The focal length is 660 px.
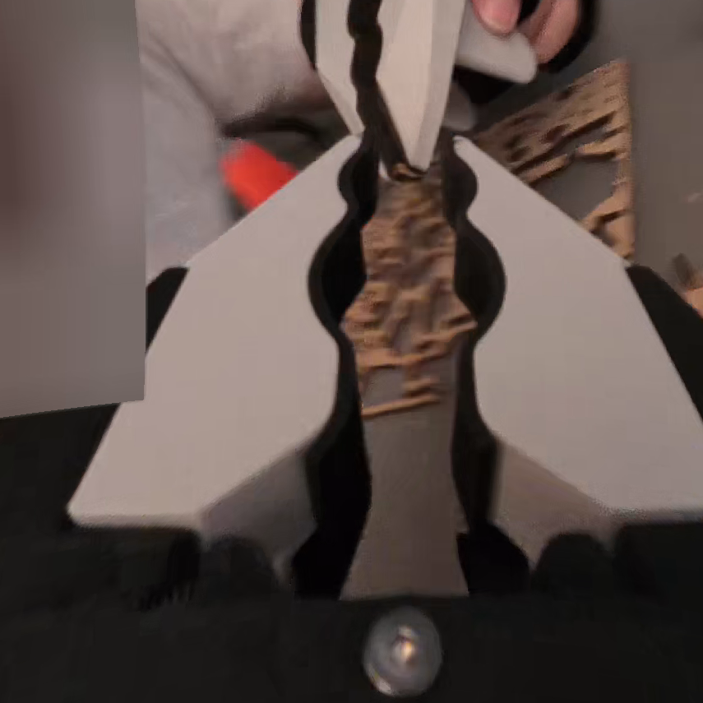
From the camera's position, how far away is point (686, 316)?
8.4 cm

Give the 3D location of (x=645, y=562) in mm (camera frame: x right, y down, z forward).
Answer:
(27, 18, 64)

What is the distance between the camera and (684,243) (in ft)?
0.706

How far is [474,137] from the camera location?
34.8 centimetres

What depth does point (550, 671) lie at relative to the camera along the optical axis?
55 mm

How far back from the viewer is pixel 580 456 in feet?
0.234

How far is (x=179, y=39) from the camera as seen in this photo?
0.418 metres

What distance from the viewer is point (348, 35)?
19.1 cm

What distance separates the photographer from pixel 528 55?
0.653ft

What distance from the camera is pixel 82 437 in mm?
79
